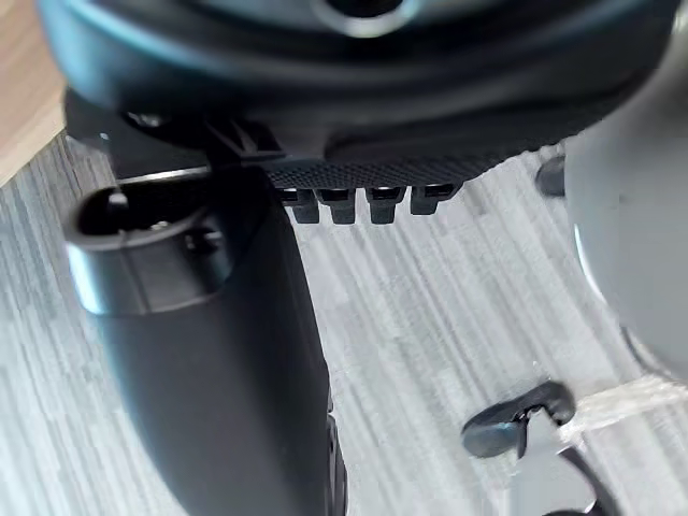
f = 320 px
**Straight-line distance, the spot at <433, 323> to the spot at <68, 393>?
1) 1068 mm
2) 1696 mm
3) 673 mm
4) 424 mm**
1

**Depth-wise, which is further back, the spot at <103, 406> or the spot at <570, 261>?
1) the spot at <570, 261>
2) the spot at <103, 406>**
2

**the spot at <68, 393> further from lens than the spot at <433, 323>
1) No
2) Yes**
2

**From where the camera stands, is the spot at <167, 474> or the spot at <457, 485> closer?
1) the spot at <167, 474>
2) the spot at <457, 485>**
1

